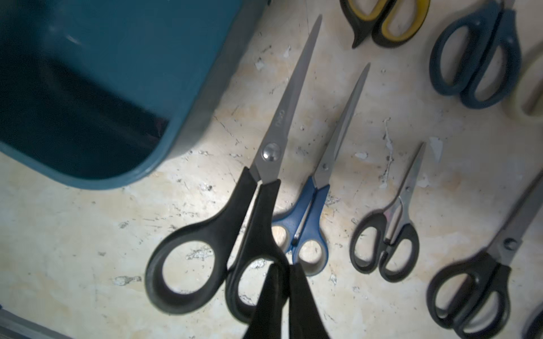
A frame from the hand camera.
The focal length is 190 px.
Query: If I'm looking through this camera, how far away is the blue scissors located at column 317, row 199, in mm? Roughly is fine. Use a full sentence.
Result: The distance between the lens and the blue scissors located at column 317, row 199 is 160 millimetres.
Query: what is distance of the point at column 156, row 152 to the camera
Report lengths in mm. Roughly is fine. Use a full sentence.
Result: The camera depth at the point at column 156, row 152 is 98 millimetres.
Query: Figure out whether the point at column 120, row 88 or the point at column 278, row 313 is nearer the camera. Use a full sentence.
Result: In the comparison between the point at column 278, row 313 and the point at column 120, row 88, the closer to the camera is the point at column 278, row 313.
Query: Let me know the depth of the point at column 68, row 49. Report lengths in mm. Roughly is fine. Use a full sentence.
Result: The distance between the lens and the point at column 68, row 49 is 154 millimetres.
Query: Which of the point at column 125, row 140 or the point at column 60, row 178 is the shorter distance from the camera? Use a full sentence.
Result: Out of the point at column 125, row 140 and the point at column 60, row 178, closest to the camera is the point at column 60, row 178.
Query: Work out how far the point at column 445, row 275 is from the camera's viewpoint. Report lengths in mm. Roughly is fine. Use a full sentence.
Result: Looking through the camera, the point at column 445, row 275 is about 170 millimetres away.
